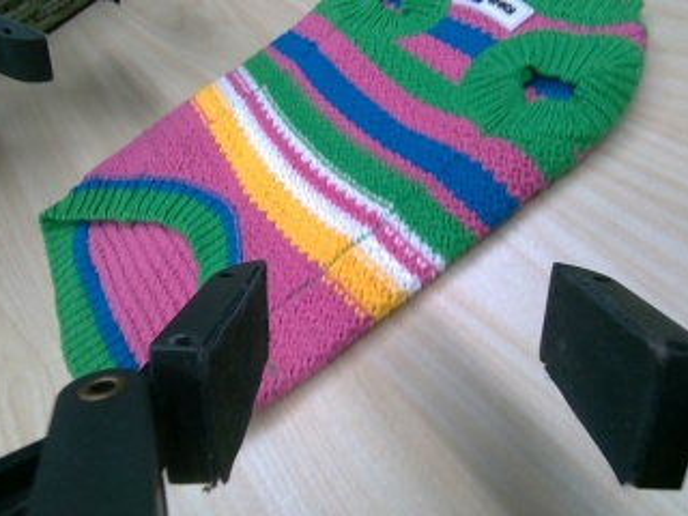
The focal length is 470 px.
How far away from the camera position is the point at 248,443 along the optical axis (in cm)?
15.6

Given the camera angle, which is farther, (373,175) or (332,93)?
(332,93)

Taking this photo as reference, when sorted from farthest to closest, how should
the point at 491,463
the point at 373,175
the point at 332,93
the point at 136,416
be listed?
the point at 332,93, the point at 373,175, the point at 491,463, the point at 136,416

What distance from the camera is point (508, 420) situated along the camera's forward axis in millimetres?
135

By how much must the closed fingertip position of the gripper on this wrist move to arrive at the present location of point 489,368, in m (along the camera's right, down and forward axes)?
(0.032, 0.028, 0.031)

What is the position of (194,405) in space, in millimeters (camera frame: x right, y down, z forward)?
(-21, 21, 68)

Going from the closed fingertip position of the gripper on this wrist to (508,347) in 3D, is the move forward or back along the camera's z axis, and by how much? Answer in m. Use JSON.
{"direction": "forward", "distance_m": 0.032}

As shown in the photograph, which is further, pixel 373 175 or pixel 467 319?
pixel 373 175

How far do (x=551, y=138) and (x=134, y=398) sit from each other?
0.503ft

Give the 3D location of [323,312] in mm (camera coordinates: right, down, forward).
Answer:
(-7, 19, 162)

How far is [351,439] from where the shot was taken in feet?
0.48

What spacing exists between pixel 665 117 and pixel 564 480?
0.13 meters

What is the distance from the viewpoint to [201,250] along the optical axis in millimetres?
196

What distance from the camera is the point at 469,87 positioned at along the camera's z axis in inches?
7.47

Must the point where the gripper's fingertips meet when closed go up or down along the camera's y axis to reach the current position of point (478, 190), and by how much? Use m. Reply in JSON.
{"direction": "up", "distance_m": 0.030}

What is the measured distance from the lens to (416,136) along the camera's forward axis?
0.19 meters

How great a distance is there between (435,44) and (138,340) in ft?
0.59

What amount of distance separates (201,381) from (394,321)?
3.98 inches

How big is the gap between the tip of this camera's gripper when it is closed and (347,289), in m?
0.05

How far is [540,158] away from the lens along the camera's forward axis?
160 millimetres

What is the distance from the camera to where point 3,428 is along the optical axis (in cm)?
19.2

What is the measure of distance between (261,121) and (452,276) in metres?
0.12

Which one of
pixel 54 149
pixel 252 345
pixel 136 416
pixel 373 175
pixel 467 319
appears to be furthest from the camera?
pixel 54 149

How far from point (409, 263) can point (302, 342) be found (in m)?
0.05

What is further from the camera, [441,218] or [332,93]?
[332,93]

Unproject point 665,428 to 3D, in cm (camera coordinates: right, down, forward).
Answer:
(4.7, 2.5, 6.6)

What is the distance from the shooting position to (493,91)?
0.18m
